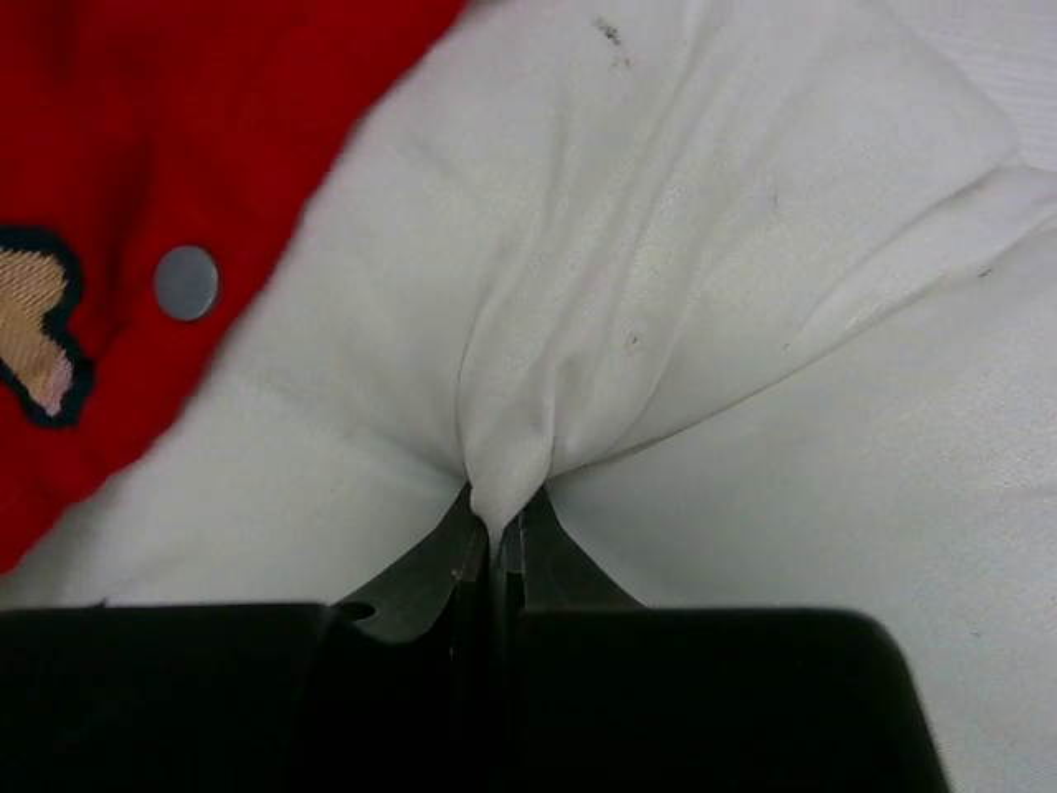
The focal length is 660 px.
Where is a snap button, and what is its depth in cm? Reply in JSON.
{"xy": [185, 283], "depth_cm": 14.8}
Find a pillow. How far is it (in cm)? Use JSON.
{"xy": [661, 248], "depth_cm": 15.0}
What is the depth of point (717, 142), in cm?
15.4
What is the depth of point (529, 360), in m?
0.14
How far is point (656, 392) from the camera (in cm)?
15.3
